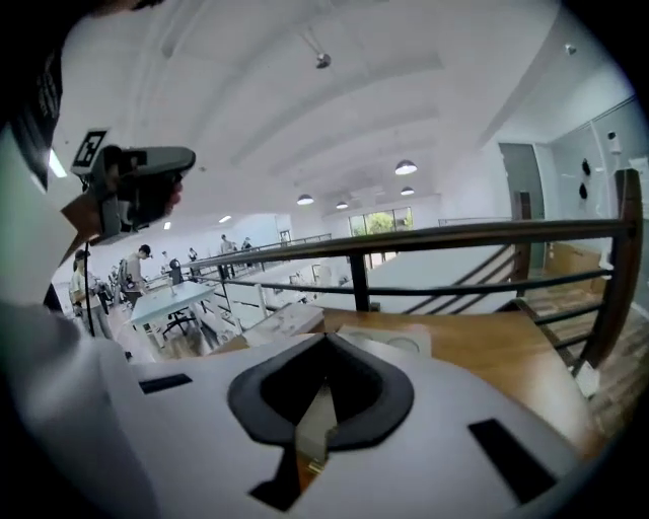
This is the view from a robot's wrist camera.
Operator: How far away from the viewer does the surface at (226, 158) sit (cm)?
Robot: 369.5 centimeters.
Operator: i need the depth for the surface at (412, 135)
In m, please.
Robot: 3.566 meters.
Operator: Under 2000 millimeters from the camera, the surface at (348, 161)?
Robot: No.
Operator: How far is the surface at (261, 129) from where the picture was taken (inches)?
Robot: 115.0 inches.
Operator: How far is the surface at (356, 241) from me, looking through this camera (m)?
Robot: 0.603 meters.
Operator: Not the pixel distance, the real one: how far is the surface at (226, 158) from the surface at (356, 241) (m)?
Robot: 5.319 meters.
